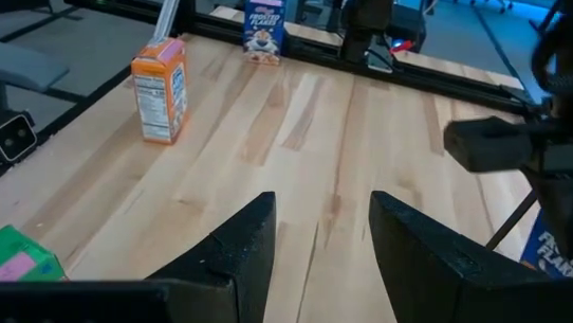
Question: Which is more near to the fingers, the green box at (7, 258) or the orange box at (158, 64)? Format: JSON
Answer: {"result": "green box"}

